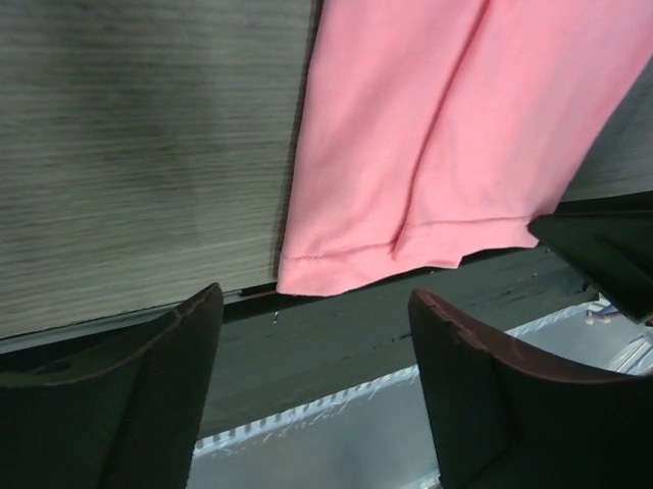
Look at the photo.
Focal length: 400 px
forward gap from fingertips along the gripper's axis to the pink cloth @ (x=456, y=112) = 8 centimeters
required lateral move for the pink cloth @ (x=456, y=112) = right
